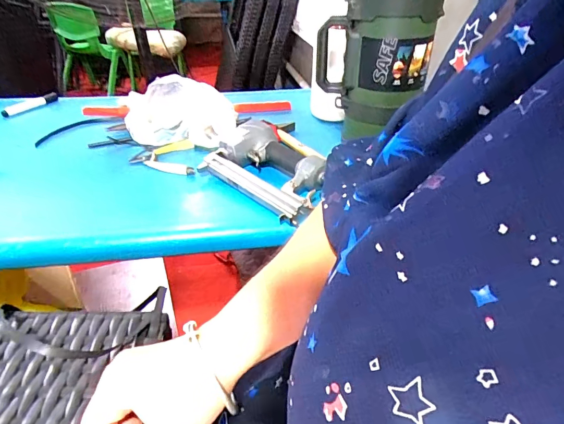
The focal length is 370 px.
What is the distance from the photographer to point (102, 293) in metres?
1.073

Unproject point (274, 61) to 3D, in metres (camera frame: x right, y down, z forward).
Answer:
(-0.038, -0.801, 1.972)

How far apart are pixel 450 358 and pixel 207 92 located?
76.4 centimetres

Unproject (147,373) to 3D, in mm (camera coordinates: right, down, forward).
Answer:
(-90, 108, 247)

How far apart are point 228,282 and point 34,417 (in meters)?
0.873

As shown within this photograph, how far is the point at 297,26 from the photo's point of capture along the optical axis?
1794mm

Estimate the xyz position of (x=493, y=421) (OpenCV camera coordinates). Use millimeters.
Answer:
(63, 62, 110)

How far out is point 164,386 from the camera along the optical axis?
243 millimetres

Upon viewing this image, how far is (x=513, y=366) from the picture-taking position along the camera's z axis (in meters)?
0.113

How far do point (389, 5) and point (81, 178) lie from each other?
605mm

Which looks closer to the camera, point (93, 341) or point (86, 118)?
point (93, 341)

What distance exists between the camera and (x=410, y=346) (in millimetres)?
139

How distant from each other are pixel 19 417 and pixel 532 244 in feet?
1.179

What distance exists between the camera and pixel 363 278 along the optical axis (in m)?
0.167

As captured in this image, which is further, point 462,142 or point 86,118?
point 86,118

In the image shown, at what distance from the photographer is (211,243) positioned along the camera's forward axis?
538 mm

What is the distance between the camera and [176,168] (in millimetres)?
662

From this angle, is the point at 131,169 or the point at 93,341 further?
the point at 131,169

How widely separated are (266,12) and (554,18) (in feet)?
5.798

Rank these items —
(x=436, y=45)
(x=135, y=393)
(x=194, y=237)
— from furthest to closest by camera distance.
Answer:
(x=436, y=45)
(x=194, y=237)
(x=135, y=393)

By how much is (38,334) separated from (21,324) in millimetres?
26

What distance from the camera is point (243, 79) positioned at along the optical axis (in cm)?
205.6

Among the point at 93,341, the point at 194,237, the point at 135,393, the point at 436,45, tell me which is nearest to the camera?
the point at 135,393
